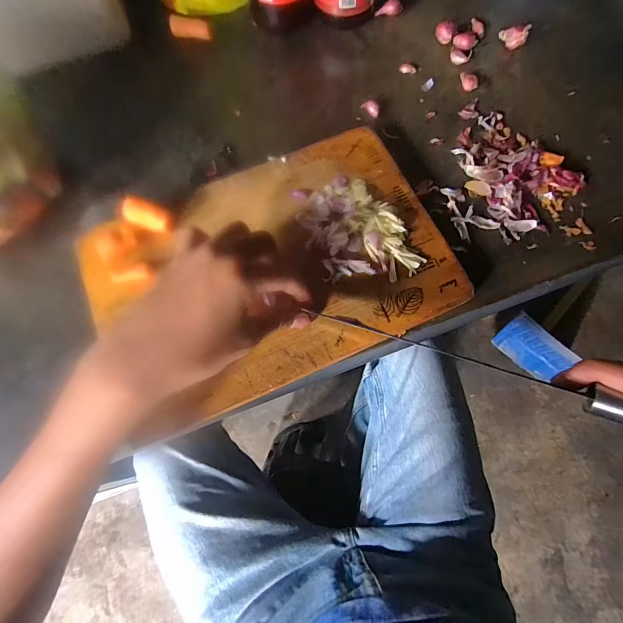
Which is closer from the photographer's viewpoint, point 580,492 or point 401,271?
point 401,271

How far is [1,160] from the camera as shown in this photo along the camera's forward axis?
28.1 cm

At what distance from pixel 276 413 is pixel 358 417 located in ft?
1.477

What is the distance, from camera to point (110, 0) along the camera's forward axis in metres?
0.364

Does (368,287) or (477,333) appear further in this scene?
(477,333)

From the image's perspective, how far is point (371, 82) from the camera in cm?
37.6

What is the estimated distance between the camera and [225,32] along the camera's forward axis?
0.400 meters

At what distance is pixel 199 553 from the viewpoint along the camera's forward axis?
1.444 feet

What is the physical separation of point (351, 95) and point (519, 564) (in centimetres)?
115.9

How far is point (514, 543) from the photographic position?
0.916 m

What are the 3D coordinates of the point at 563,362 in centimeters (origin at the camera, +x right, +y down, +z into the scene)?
(60.8, 12.3, 83.2)

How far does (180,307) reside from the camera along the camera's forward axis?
7.94 inches

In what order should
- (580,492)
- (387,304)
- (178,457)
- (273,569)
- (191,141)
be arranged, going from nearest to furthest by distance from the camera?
(387,304), (191,141), (273,569), (178,457), (580,492)

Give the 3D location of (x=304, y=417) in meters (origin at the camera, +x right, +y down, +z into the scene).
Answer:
(-0.020, 0.312, 1.016)

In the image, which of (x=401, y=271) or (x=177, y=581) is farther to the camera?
(x=177, y=581)

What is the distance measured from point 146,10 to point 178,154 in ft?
0.714

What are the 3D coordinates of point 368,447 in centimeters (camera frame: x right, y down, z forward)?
(9.4, 22.4, 56.7)

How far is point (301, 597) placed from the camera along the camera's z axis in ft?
1.353

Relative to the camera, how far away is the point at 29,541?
0.188m

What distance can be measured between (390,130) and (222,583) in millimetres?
555

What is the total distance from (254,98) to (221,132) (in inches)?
2.22

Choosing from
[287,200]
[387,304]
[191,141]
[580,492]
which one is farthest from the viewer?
[580,492]

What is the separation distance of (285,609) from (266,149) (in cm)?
52.0
